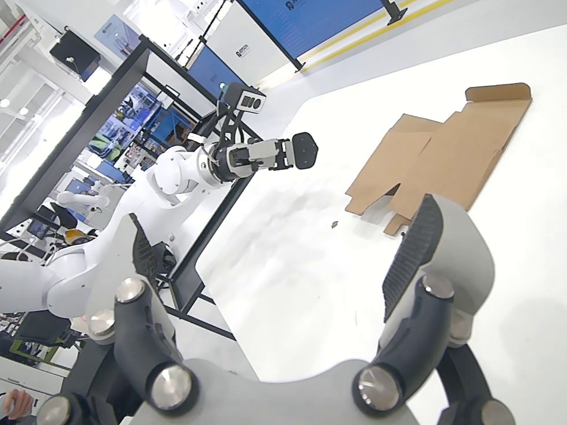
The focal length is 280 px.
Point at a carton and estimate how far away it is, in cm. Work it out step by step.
Position in the image: (446, 154)
Edges: (385, 232), (485, 86)
Span in the image = sqrt((485 - 385)**2 + (232 - 86)**2) = 177 px
Actual span ~ 22.8 cm
Distance from the camera = focal length * actual span / span in the image = 280 * 22.8 / 177 = 36.1 cm
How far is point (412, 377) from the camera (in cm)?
6.2
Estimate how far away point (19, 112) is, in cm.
410.6
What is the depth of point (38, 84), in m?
4.20
